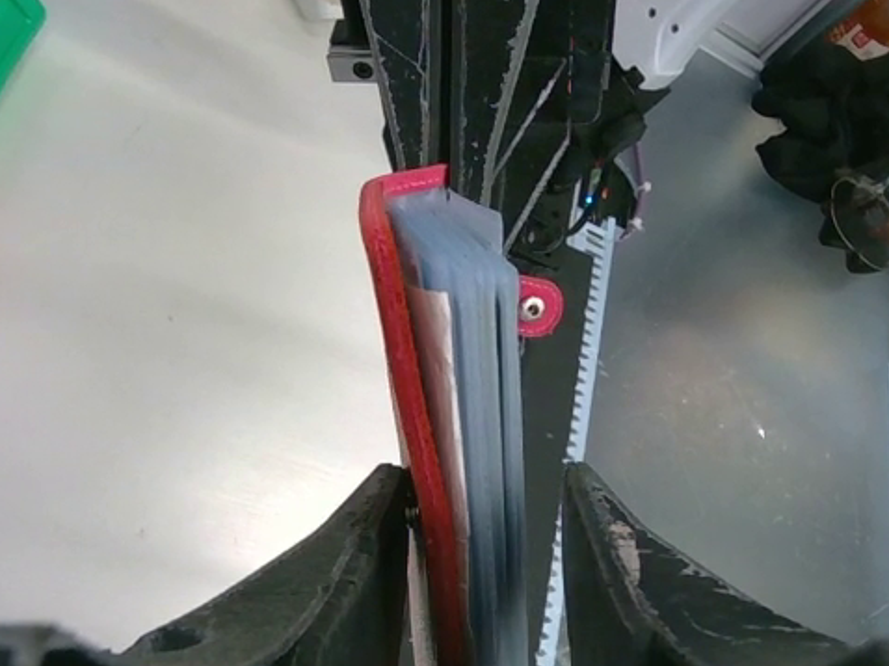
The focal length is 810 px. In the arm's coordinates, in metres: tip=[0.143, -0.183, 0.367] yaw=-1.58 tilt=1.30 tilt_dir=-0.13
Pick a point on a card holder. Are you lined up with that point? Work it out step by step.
Card holder: pixel (408, 361)
Where the gripper would land if lowered straight down: (225, 639)
Offset right in the image ≈ -0.025 m (as if seen from straight overhead; perspective puts the point's pixel right of the landing spot)
Offset up in the image ≈ 0.009 m
Image right, in the arm's axes = (cos(yaw), sin(yaw)) = (cos(-1.58), sin(-1.58)) = (-0.009, -1.000)
Image up, in the arm's axes = (-sin(yaw), cos(yaw)) = (1.000, -0.009)
Move = offset right × image right + offset up × image up = -0.025 × (-0.009, -1.000) + 0.009 × (1.000, -0.009) = (0.009, 0.025) m
Goal = tip + move = (0.143, -0.183) + (0.009, 0.025) = (0.152, -0.158) m
Distance to move = √(0.009² + 0.025²) = 0.027 m
Lined up (within 0.02 m)? 0.027 ≥ 0.02, so no
